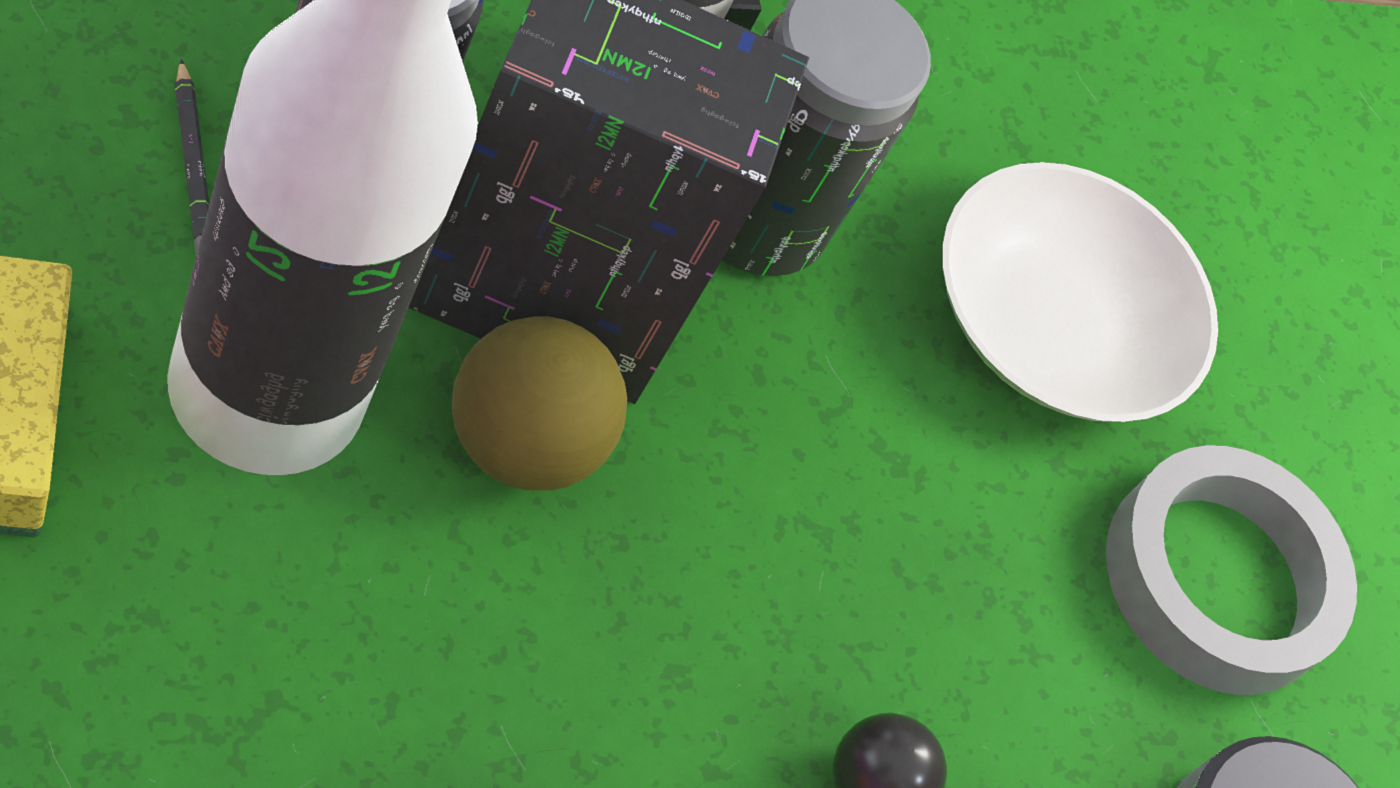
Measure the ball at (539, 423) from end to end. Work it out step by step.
Real size ≈ 6.5 cm
Endpoints: (539, 316), (539, 490)
Size in the image = 490 - 316 = 174 px
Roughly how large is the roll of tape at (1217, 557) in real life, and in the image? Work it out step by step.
Real size ≈ 10.3 cm
Endpoints: (1141, 481), (1321, 660)
Size in the image = √((1321 - 1141)² + (660 - 481)²) = 254 px
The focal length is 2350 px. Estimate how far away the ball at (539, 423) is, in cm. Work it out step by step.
Distance = focal length × real size / size in the image = 2350 × 6.5 / 174 = 87.8 cm
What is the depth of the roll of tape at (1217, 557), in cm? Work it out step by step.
Distance = focal length × real size / size in the image = 2350 × 10.3 / 254 = 95.3 cm
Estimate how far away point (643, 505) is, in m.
0.930
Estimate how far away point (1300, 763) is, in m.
0.925
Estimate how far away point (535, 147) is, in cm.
83.7
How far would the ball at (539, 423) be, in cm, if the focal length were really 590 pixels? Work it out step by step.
Distance = focal length × real size / size in the image = 590 × 6.5 / 174 = 22.0 cm
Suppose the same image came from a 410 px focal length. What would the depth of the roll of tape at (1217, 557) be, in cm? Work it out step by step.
Distance = focal length × real size / size in the image = 410 × 10.3 / 254 = 16.6 cm
